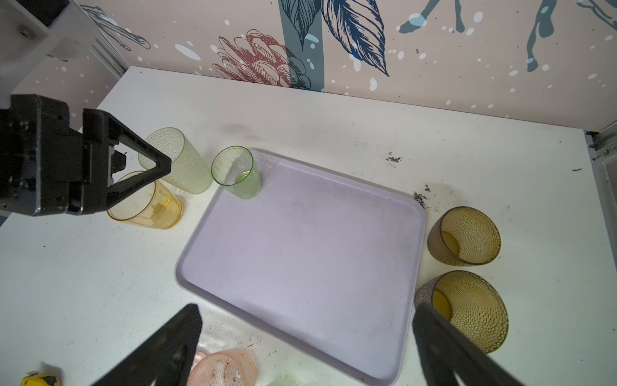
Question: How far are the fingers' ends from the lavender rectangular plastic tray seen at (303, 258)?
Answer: approx. 0.282 metres

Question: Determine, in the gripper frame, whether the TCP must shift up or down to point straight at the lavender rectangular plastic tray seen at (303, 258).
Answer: down

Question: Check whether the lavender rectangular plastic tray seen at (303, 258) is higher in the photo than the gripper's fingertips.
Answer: yes

